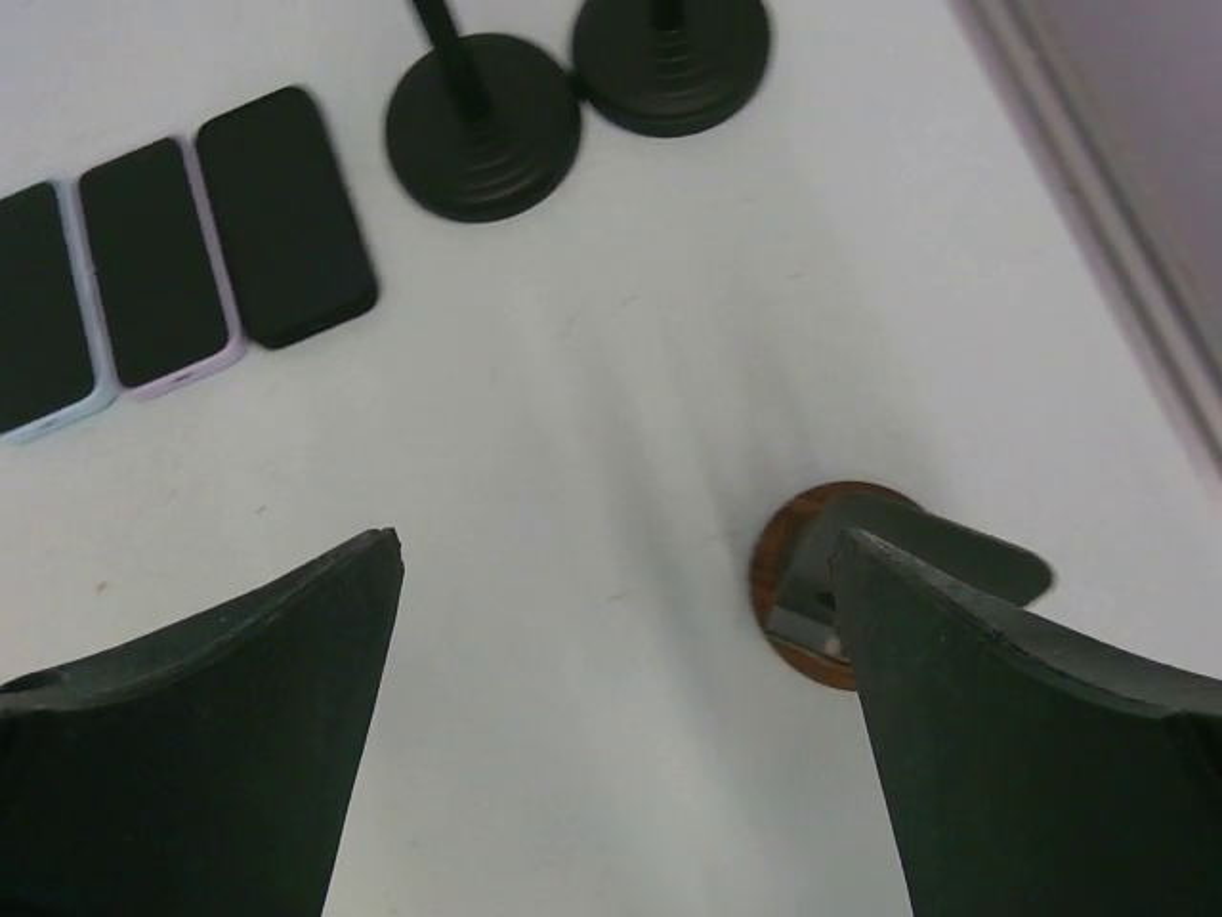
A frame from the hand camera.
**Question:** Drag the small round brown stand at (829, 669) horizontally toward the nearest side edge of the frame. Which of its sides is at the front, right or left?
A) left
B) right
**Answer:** B

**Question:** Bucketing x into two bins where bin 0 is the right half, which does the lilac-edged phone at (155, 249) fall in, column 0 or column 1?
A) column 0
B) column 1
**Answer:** B

